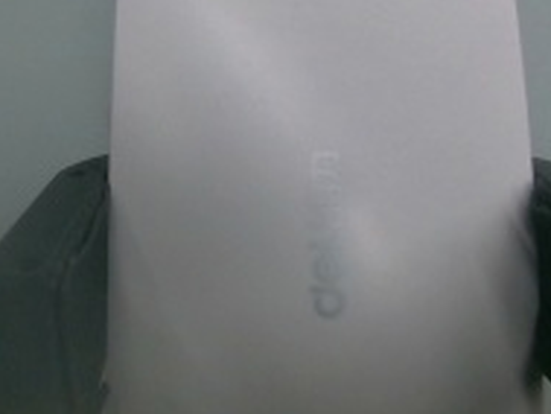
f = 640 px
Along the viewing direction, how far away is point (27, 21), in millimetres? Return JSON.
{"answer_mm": 152}
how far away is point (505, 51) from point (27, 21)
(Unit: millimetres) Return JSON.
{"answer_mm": 115}
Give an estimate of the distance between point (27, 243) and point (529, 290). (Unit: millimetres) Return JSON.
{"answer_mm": 65}
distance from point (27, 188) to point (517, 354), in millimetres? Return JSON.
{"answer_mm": 113}
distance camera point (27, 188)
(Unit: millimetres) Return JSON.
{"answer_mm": 149}
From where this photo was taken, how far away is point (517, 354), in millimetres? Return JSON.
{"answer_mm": 86}
